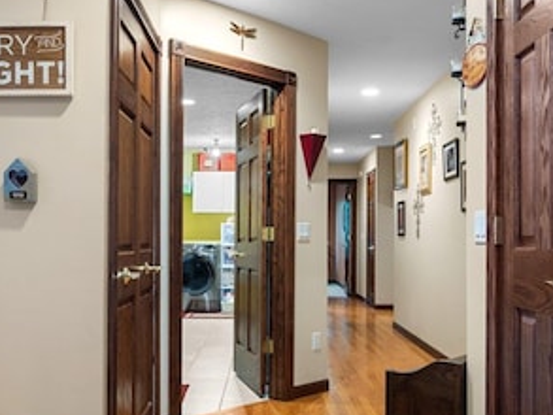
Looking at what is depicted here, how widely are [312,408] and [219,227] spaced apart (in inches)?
247

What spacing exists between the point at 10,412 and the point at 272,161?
7.85 ft

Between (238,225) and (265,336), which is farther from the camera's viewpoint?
(238,225)

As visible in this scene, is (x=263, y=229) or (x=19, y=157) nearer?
(x=19, y=157)

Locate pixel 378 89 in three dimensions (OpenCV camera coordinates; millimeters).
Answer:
(974, -1129, 5643)

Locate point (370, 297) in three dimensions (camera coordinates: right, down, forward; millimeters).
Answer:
(1476, 1436, 9070)

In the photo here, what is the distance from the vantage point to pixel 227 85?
5451 mm

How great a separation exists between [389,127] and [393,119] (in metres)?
0.39

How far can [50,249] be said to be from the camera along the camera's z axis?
1970 mm

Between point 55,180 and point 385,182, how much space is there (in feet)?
22.4

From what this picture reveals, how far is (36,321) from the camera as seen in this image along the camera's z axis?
6.42 ft

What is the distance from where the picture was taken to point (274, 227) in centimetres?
385

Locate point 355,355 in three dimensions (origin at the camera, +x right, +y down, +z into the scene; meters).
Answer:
(0.72, 1.37, 5.24)

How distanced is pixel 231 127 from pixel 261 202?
3.96 meters

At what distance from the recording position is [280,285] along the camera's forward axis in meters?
3.78

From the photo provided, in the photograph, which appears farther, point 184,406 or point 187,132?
point 187,132

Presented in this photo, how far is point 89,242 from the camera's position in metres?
1.98

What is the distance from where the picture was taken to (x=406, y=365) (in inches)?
192

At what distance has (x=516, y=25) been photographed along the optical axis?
1.86 meters

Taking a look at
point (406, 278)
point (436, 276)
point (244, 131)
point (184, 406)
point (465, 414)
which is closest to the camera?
point (465, 414)

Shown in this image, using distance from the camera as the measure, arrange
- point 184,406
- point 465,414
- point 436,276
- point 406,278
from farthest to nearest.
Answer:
point 406,278 → point 436,276 → point 184,406 → point 465,414

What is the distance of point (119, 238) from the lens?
222 cm

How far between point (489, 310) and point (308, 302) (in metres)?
2.06
